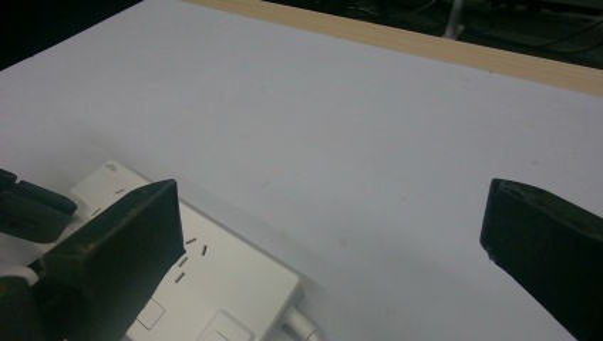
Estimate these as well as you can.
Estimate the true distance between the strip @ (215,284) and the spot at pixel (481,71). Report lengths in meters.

0.363

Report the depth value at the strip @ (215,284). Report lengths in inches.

8.0

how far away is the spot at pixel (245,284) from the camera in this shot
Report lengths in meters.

0.200

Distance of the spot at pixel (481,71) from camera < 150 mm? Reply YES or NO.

NO

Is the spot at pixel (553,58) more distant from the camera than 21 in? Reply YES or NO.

YES

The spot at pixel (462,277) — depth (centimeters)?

21.4

